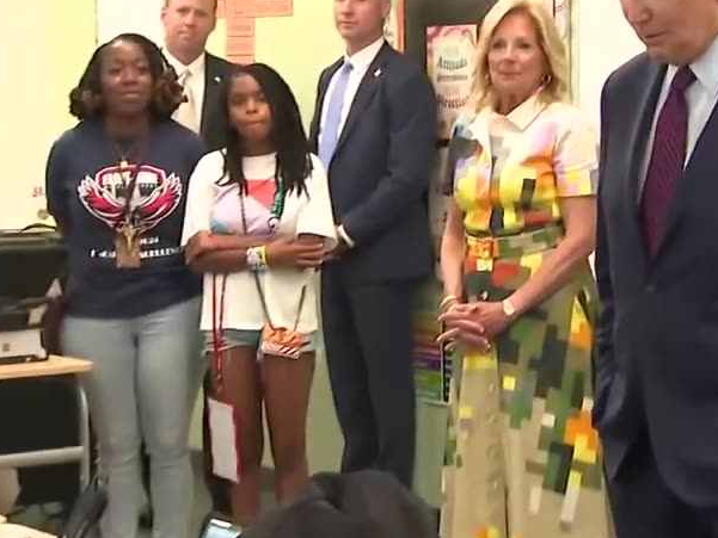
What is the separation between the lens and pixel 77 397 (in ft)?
17.7

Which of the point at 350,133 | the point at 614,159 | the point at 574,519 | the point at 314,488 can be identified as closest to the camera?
the point at 314,488

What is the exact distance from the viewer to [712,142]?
7.41ft

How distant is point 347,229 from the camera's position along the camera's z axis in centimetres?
467

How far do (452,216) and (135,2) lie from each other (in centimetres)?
262

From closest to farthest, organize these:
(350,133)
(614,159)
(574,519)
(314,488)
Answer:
(314,488) → (614,159) → (574,519) → (350,133)

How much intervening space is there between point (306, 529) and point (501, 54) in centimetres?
289

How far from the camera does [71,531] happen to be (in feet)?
8.57

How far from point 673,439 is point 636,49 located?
2323 mm

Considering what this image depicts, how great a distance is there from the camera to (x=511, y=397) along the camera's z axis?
13.6 ft

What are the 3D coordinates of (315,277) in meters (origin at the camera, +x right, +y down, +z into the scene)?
(-0.13, 0.03, 5.01)

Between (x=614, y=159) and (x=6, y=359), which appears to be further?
(x=6, y=359)

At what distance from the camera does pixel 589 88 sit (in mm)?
4600

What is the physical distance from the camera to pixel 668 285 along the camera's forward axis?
230 cm

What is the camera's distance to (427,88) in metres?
4.79

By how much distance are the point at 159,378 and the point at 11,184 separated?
2.71m

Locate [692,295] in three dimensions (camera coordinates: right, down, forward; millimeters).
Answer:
(472, 37, 2282)

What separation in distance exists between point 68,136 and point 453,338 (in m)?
1.34

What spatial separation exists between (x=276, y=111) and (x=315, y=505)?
3311 millimetres

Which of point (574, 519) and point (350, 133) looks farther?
point (350, 133)

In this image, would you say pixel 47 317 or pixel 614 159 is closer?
pixel 614 159

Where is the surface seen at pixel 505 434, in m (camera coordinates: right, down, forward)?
(0.38, 0.43, 4.16)

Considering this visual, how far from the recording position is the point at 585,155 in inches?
160
